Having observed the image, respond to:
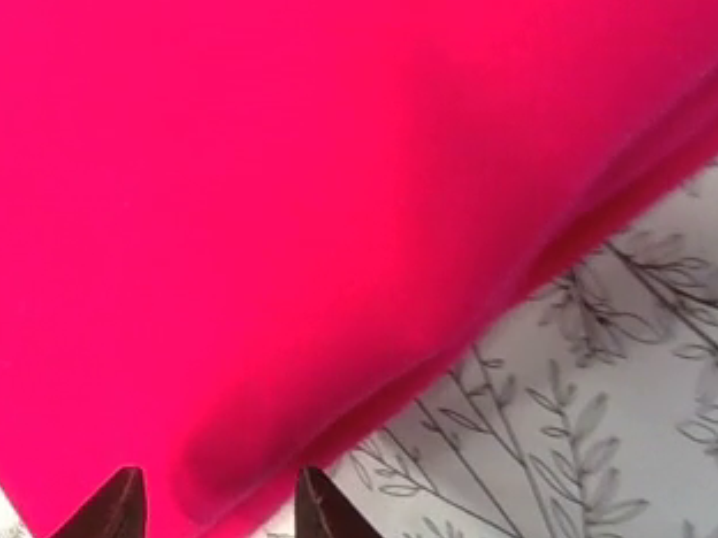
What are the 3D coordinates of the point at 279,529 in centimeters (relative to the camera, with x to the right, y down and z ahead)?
(-1.7, 5.5, 18.8)

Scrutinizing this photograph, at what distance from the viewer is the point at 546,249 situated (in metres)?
0.12

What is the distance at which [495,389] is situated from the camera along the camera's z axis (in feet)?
0.47

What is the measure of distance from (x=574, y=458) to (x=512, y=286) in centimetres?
2.9

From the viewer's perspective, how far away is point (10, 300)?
175 mm

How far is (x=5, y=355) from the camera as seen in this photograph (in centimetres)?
17.9

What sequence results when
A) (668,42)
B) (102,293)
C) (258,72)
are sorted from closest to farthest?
(668,42) → (258,72) → (102,293)

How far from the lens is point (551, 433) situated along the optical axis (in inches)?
5.43

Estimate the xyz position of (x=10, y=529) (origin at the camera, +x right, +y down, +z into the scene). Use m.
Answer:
(-0.116, 0.087, 0.283)

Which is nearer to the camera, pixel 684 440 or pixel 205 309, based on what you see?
pixel 684 440

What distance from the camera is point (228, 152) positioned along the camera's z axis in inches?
5.47

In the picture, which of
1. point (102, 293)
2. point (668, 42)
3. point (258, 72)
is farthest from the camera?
point (102, 293)

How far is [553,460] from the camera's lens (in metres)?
0.14

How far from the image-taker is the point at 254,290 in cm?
14.2

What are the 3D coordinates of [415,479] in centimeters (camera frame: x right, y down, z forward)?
(1.0, 3.7, 15.8)

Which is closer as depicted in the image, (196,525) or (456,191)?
(456,191)

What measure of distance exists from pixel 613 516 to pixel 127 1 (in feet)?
0.35

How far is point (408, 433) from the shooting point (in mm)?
156

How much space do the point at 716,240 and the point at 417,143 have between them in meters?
0.04

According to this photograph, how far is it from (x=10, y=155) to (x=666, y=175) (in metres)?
0.11

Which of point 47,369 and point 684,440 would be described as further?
point 47,369

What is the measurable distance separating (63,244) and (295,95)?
5.9cm
